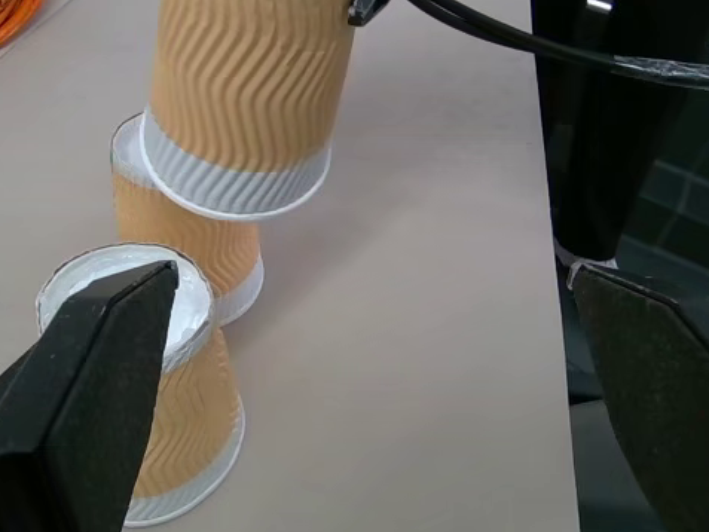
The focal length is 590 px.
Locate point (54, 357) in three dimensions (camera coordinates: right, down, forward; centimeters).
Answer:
(-3.5, 1.1, 6.6)

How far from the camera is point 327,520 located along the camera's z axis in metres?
0.219

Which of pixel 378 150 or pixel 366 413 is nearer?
pixel 366 413

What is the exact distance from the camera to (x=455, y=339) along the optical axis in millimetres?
282

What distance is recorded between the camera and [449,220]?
33.6cm

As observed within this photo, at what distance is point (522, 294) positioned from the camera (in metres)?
0.305

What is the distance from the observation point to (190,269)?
174 mm

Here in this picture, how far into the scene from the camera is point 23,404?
61mm

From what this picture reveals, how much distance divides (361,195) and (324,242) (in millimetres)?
45

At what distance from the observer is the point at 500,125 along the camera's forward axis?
0.403m

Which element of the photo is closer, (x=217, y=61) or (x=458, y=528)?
(x=217, y=61)

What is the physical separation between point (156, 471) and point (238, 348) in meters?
0.076

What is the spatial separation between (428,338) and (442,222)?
82 millimetres

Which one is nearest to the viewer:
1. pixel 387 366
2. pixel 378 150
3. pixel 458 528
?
pixel 458 528

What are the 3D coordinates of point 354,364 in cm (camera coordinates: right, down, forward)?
(0.0, 4.4, 26.5)

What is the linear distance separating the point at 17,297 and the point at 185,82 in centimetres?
16.9

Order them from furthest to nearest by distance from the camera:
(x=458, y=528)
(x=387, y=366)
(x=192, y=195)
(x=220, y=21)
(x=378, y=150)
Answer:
(x=378, y=150) > (x=387, y=366) > (x=458, y=528) > (x=192, y=195) > (x=220, y=21)

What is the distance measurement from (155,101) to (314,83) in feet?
0.163

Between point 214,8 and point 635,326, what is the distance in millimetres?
119

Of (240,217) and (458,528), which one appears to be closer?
(240,217)

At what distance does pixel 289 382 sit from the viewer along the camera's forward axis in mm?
255

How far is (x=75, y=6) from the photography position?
44.6 centimetres

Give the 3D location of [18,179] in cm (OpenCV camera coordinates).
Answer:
(-18.9, -4.9, 31.7)
